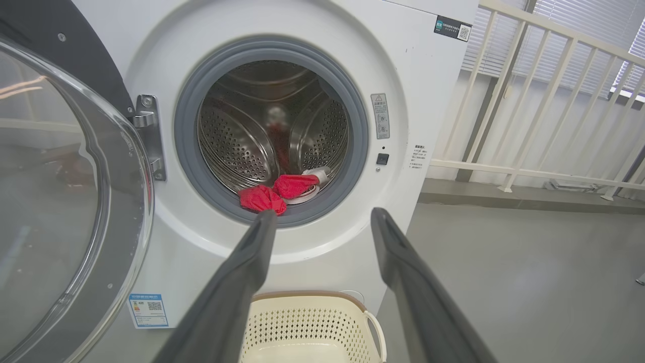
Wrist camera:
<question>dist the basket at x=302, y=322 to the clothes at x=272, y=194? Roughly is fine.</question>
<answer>about 12 inches</answer>
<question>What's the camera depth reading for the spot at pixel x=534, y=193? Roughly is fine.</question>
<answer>about 65 inches</answer>
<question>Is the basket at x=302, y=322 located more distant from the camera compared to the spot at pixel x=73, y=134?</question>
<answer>yes</answer>
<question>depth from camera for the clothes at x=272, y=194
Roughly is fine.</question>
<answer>about 21 inches</answer>
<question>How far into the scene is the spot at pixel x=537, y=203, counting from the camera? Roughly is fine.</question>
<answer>about 61 inches</answer>
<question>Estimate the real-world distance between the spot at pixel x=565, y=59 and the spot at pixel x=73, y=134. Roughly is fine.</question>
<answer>about 80 inches</answer>
